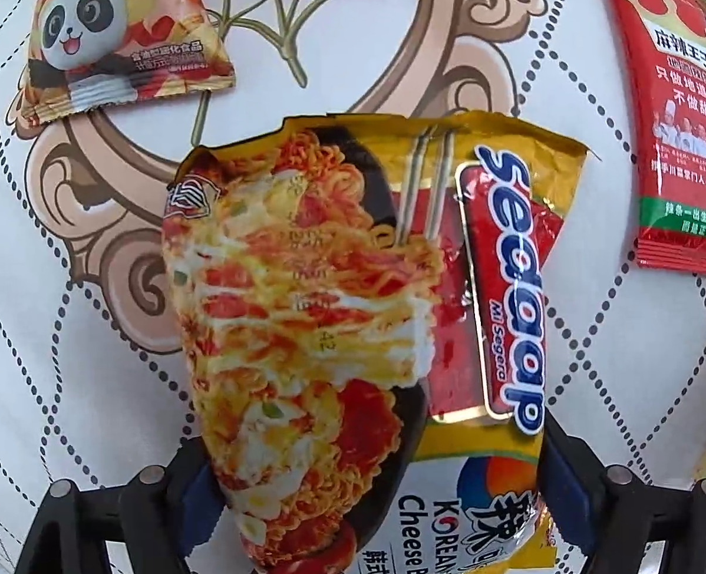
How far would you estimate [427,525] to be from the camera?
73 millimetres

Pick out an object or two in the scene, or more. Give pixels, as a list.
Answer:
- Sedaap cheese noodle packet (358,324)
- small panda snack bag (122,23)

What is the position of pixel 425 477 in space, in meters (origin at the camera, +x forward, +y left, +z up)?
(0.073, -0.016, -0.044)

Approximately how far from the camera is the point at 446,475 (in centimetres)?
7.3

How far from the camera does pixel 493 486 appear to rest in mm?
73

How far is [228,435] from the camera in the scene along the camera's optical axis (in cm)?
7.4

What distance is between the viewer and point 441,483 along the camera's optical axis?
73mm

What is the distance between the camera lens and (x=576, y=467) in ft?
0.21

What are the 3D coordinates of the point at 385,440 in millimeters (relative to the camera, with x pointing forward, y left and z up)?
(74, -7, -34)

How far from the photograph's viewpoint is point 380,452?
0.07m

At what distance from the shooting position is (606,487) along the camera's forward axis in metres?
0.06

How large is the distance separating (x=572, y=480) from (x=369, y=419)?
1.97 inches
